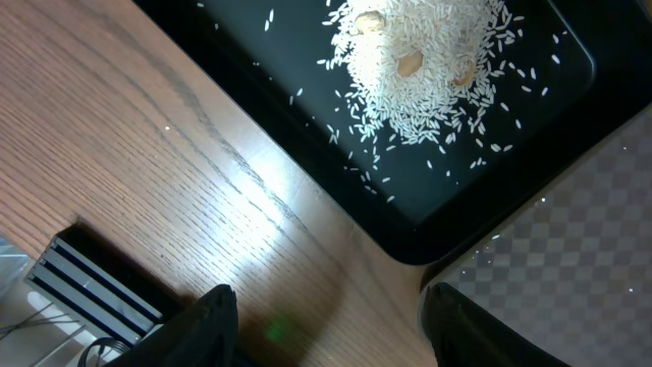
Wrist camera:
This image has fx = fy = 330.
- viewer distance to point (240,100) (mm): 211
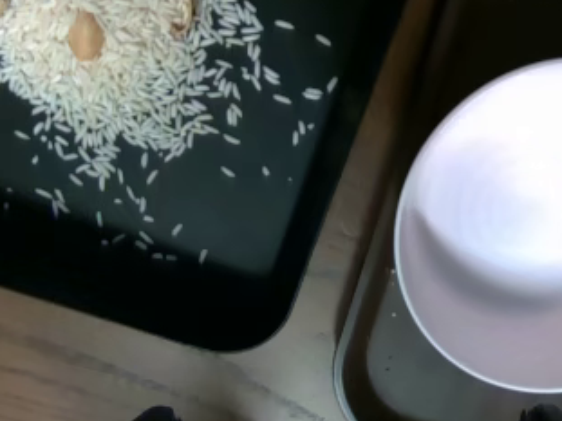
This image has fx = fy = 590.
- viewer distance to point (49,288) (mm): 246
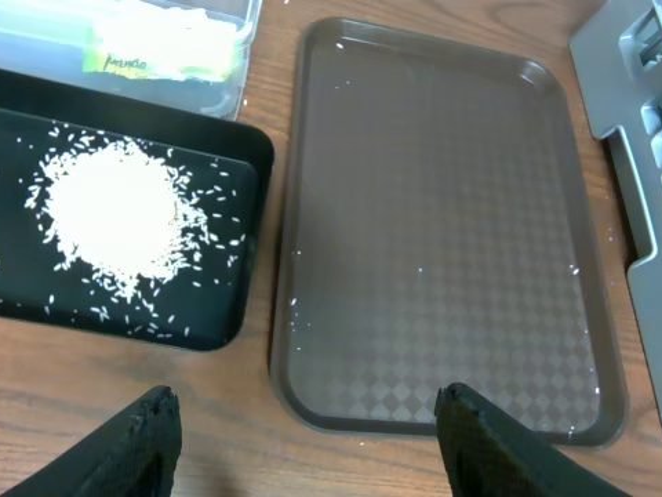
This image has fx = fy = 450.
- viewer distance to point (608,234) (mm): 467
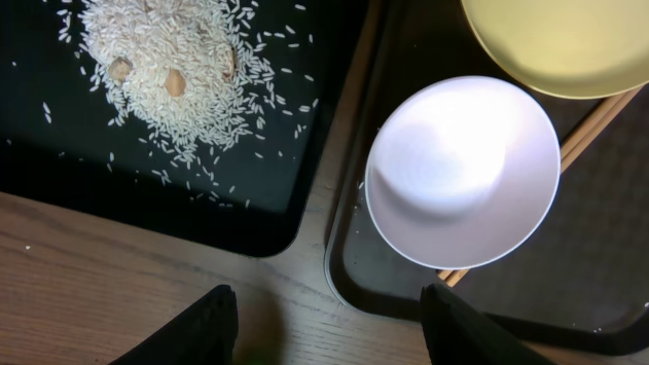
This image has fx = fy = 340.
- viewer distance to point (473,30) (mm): 209
